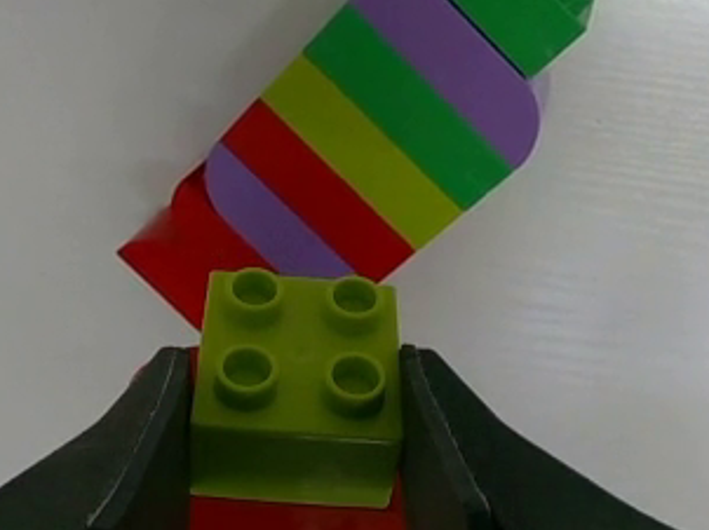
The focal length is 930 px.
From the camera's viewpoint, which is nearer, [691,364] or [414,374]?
[414,374]

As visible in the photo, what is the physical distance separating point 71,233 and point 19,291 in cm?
3.6

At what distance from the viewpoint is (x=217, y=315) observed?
15.4cm

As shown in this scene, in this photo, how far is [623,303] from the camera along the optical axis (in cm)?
30.3

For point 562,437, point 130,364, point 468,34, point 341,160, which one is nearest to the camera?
point 468,34

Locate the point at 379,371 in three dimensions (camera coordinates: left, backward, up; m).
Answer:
(-0.004, -0.143, -0.016)

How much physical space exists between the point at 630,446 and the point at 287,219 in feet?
0.479

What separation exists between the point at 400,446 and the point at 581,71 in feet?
0.570

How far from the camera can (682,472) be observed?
324 millimetres

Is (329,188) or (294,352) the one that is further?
(329,188)

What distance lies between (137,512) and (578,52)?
0.735 feet

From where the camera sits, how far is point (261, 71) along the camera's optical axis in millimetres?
295

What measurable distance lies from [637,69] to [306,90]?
0.325 ft

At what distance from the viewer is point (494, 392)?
32.5 cm

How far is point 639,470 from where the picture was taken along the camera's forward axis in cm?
32.6

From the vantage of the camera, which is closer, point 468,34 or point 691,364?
point 468,34

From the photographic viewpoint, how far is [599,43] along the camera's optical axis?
272 mm

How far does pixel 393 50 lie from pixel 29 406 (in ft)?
0.719

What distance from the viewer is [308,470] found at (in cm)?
14.1

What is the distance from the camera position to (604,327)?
0.308 metres

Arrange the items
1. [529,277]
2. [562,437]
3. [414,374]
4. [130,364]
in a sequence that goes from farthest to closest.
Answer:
[130,364]
[562,437]
[529,277]
[414,374]

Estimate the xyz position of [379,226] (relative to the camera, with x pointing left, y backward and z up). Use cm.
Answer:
(-0.7, -26.7, 1.1)

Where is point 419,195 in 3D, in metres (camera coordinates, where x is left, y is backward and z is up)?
(-0.018, -0.259, 0.020)
